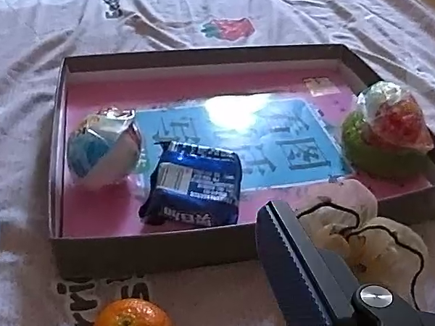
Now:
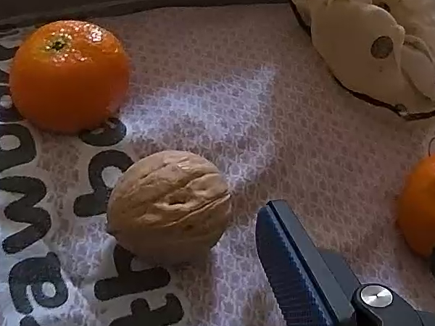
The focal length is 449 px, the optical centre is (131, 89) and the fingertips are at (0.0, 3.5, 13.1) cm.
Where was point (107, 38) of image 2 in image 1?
[159, 316]
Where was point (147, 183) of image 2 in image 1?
out of view
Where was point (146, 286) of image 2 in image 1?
out of view
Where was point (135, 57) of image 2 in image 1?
[176, 317]
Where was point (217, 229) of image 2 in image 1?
out of view
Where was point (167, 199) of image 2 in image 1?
out of view
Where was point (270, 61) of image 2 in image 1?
[270, 315]
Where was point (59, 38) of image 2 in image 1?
[127, 317]
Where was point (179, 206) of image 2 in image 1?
out of view
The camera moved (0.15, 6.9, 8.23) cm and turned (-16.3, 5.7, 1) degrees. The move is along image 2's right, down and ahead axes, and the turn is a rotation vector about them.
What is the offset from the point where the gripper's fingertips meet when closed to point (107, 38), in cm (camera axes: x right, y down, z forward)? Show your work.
Same point in image 1: (159, 316)
Lens distortion: too large to triangulate
Depth by eye ≈ 14.9 cm
Right of the camera = (x - centre x) · depth / focal length = (107 - 131) · 14.9 / 449 = -0.8 cm
Down from the camera = (y - centre y) · depth / focal length = (38 - 89) · 14.9 / 449 = -1.7 cm
From the fingertips = (right, down, depth) - fingertips = (-0.8, -1.7, 14.9) - (0.0, 3.5, 13.1) = (-0.8, -5.2, 1.8) cm
Is that point where the fingertips would close? no
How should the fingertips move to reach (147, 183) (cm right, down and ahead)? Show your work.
Same point in image 1: out of view, so can't triangulate
Depth by eye ≈ 11.7 cm
Right of the camera = (x - centre x) · depth / focal length = (147 - 131) · 11.7 / 449 = 0.4 cm
Down from the camera = (y - centre y) · depth / focal length = (183 - 89) · 11.7 / 449 = 2.4 cm
From the fingertips = (right, down, depth) - fingertips = (0.4, 2.4, 11.7) - (0.0, 3.5, 13.1) = (0.4, -1.1, -1.4) cm
Is that point where the fingertips would close? maybe
